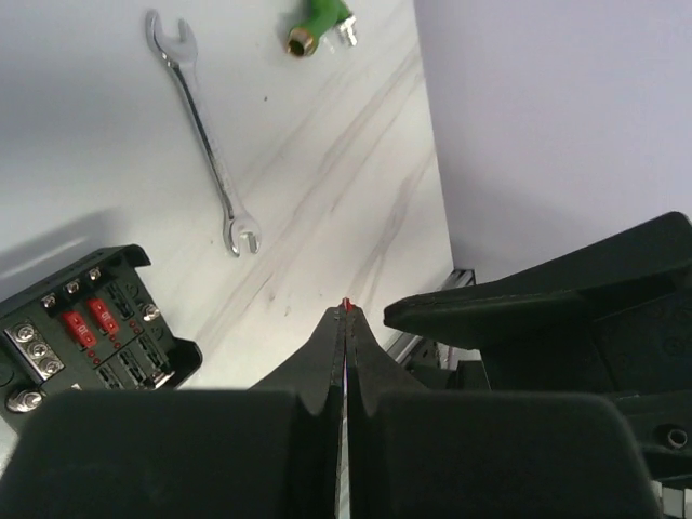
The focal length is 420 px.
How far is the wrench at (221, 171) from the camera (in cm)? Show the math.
True size: about 15.8 cm
Edge pixels: (170, 38), (252, 252)
Size in pixels = sqrt((252 - 170)^2 + (252 - 38)^2) = 229 px
Depth = focal length * true size / size in pixels = 420 * 15.8 / 229 = 29.0 cm
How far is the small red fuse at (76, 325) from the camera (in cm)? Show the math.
True size: about 2.0 cm
Edge pixels: (67, 311), (91, 347)
Size in pixels = sqrt((91 - 67)^2 + (347 - 311)^2) = 43 px
Depth = focal length * true size / size in pixels = 420 * 2.0 / 43 = 19.5 cm
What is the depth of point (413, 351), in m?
0.547
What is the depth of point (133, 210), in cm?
25.8
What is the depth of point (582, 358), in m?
0.178
